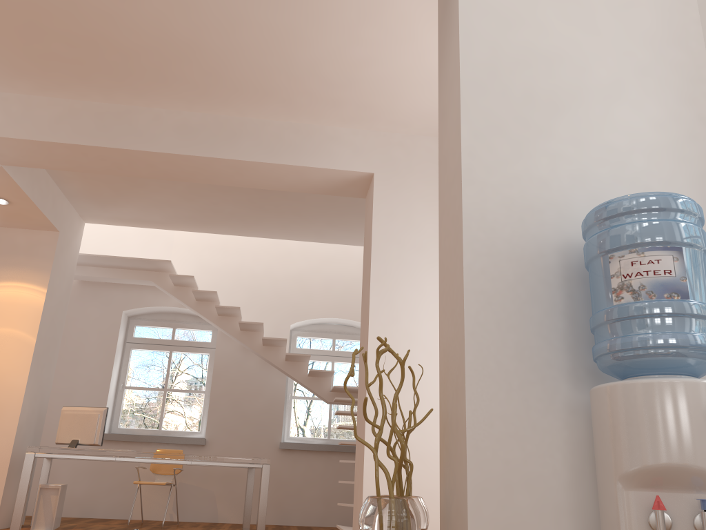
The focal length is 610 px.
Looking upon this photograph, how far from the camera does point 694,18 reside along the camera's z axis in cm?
275

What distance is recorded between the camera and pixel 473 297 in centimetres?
219

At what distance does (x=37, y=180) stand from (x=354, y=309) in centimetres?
443

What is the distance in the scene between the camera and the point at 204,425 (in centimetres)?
834

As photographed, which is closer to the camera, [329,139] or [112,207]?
[329,139]

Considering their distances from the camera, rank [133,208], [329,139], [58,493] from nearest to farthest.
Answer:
[329,139], [58,493], [133,208]

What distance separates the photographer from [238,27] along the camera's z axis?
4073mm

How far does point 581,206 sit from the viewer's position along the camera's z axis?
93.2 inches

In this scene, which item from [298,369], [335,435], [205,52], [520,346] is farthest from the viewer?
[335,435]

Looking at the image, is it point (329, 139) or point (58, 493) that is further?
point (58, 493)

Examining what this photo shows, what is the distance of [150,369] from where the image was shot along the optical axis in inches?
402

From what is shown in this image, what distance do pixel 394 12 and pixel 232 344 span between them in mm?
5610

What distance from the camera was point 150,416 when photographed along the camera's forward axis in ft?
32.7

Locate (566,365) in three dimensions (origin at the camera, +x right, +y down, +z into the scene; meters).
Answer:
(0.75, 0.35, 2.15)

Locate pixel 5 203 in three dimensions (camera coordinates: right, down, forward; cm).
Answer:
(-340, -60, 598)

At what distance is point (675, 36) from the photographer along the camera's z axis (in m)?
2.71

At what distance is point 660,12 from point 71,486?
790 centimetres

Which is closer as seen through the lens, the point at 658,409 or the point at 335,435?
the point at 658,409

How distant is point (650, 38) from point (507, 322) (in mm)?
1509

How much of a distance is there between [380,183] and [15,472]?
458 cm

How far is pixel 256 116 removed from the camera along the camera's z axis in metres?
5.07

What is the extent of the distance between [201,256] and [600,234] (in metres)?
7.40

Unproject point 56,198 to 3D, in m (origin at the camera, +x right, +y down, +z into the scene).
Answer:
(-3.15, -0.71, 6.50)
